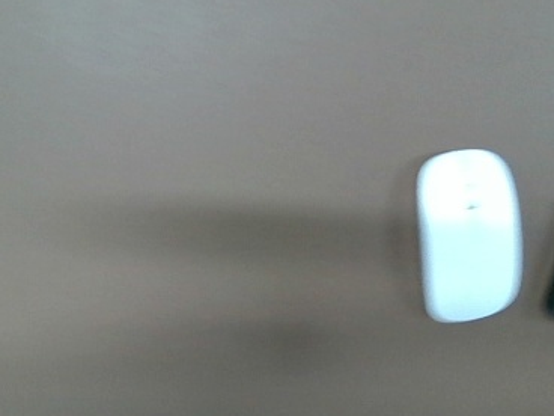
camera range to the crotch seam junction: not in view
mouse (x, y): (470, 234)
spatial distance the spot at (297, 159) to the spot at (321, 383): 16 centimetres
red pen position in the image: not in this picture
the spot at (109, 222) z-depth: 36 centimetres
